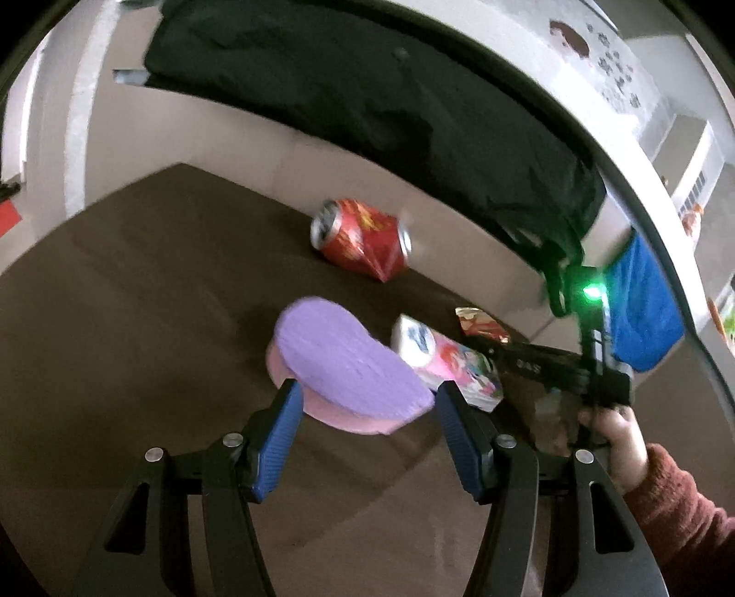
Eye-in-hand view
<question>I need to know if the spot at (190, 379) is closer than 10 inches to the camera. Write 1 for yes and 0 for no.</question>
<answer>1</answer>
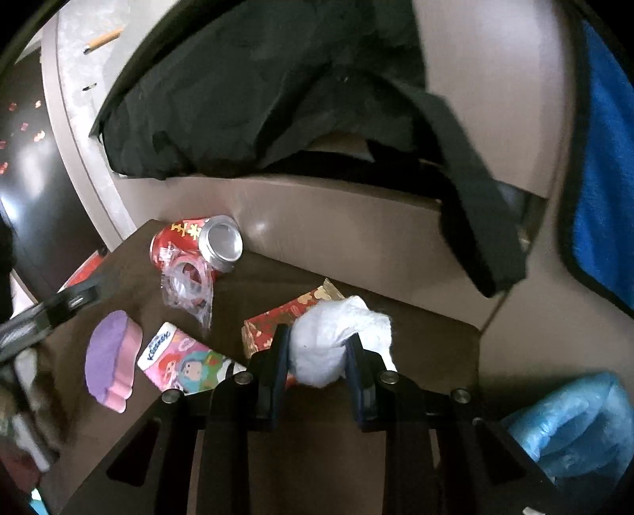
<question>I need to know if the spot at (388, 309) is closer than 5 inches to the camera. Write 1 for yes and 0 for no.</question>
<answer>0</answer>
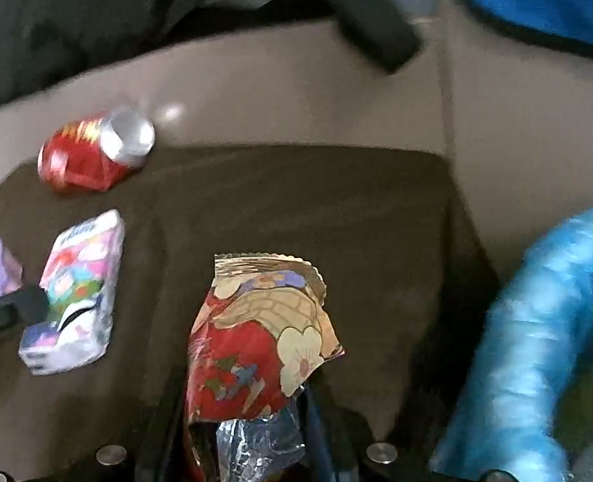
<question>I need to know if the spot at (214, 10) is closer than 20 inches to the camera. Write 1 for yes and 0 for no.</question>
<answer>1</answer>
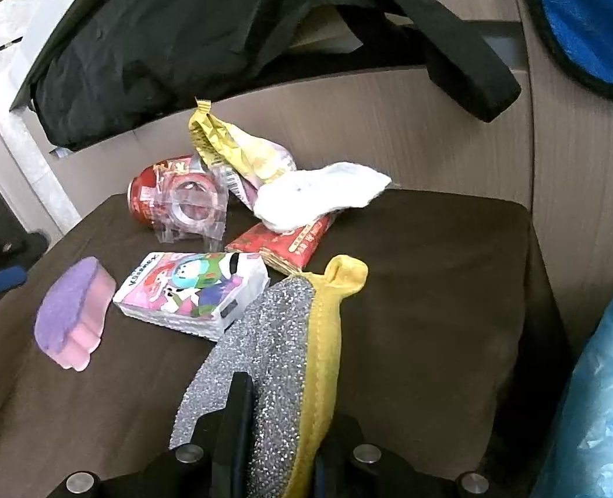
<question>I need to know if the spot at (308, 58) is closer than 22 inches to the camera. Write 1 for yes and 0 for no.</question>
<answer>1</answer>
